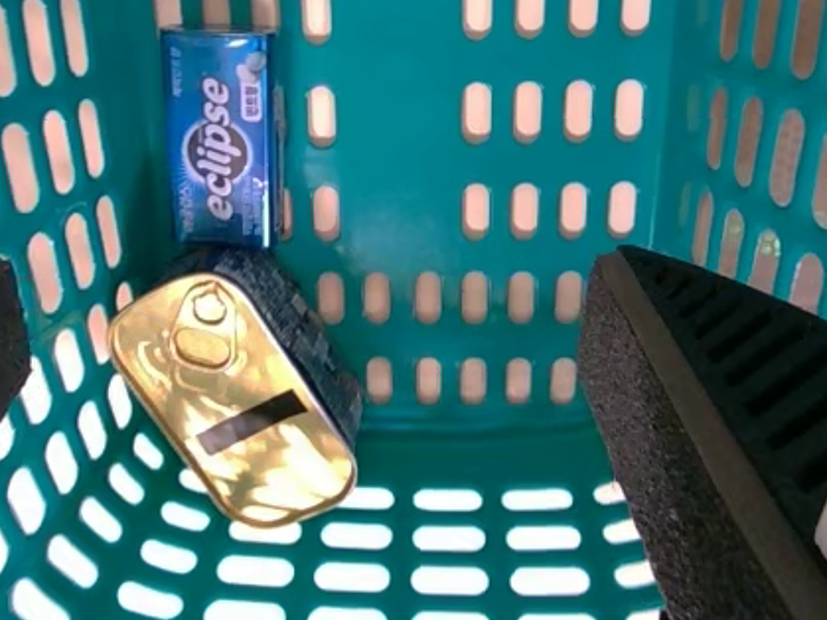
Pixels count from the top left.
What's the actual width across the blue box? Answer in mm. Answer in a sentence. That'd be about 40 mm.
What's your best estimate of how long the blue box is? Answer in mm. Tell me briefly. Roughly 74 mm at its longest.
